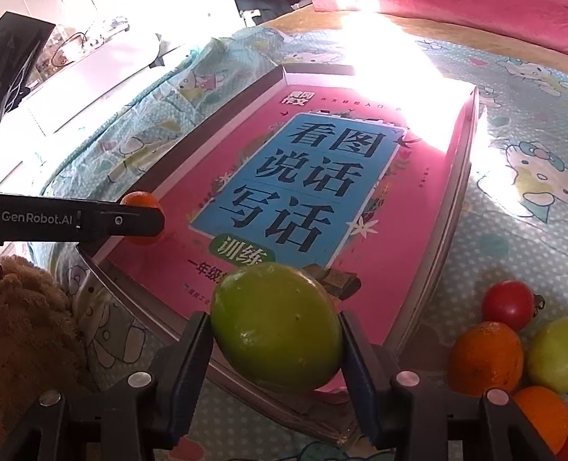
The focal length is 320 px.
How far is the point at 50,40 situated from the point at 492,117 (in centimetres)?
154.7

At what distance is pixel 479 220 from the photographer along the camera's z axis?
18.1 centimetres

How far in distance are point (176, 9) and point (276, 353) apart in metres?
1.526

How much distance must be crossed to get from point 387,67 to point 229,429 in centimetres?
41.3

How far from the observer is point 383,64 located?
35.9 centimetres

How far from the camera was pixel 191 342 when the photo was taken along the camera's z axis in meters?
0.090

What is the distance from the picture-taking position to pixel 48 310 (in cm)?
16.9

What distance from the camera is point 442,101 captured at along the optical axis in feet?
0.845

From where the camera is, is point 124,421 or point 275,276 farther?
point 275,276

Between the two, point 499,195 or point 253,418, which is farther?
point 499,195

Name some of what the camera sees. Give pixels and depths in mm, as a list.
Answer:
- green apple [275, 334]: 92 mm
- white desk [114, 83]: 992 mm

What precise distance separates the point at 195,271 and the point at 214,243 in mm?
24

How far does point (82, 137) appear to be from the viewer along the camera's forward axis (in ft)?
1.498

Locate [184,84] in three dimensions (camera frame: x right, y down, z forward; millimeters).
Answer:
(-145, -216, 414)

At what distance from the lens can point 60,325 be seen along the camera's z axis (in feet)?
0.576

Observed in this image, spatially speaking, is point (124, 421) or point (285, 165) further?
point (285, 165)

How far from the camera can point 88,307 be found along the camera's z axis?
0.213 meters

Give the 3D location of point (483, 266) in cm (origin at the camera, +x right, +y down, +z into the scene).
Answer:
(11.9, 2.1, 16.0)
